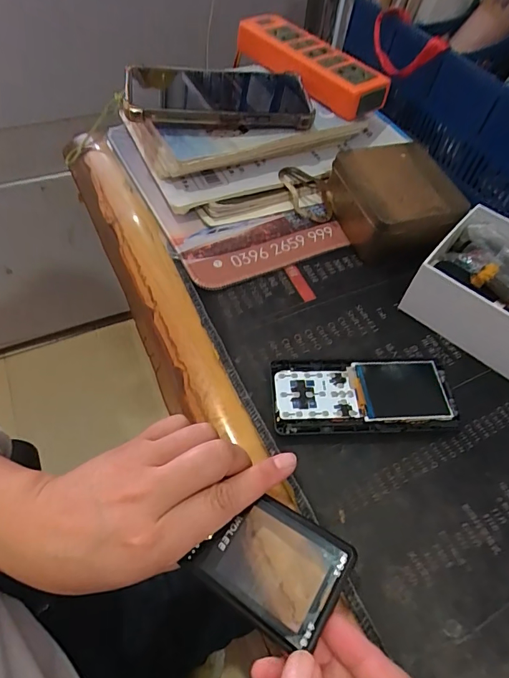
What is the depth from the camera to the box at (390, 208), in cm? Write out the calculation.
Edges: (331, 203), (470, 204)
Actual size across the line of sight ~ 12.6 cm
Size in the image = sqrt((470 - 331)**2 + (204 - 203)**2) = 139 px
Focal length ~ 420 px
Distance from the camera = focal length * actual size / size in the image = 420 * 12.6 / 139 = 38.1 cm
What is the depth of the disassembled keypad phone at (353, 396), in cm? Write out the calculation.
Edges: (273, 400), (451, 395)
Actual size across the line of sight ~ 12.2 cm
Size in the image = sqrt((451 - 273)**2 + (400 - 395)**2) = 178 px
Distance from the camera = focal length * actual size / size in the image = 420 * 12.2 / 178 = 28.8 cm
